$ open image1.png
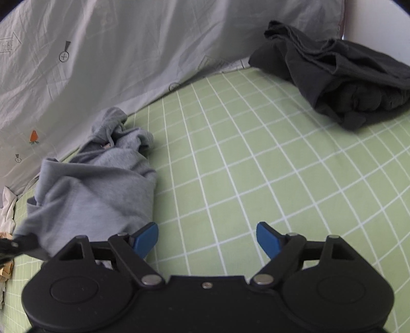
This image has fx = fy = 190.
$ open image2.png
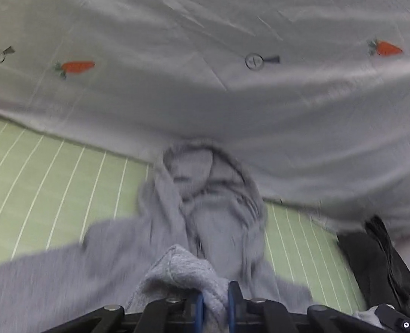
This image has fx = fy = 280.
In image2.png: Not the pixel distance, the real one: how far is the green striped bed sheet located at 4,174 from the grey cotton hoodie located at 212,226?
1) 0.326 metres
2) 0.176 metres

1) 0.326 metres

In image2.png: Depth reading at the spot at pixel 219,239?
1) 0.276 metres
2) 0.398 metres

2) 0.398 metres

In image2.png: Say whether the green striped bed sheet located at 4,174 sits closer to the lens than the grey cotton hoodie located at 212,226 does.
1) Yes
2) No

1) Yes

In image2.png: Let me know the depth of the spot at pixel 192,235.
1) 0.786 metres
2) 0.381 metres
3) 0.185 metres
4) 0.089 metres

2) 0.381 metres

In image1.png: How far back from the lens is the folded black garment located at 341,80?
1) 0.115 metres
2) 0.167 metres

2) 0.167 metres

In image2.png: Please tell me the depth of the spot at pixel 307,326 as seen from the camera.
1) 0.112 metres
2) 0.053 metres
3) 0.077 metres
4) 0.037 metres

3) 0.077 metres

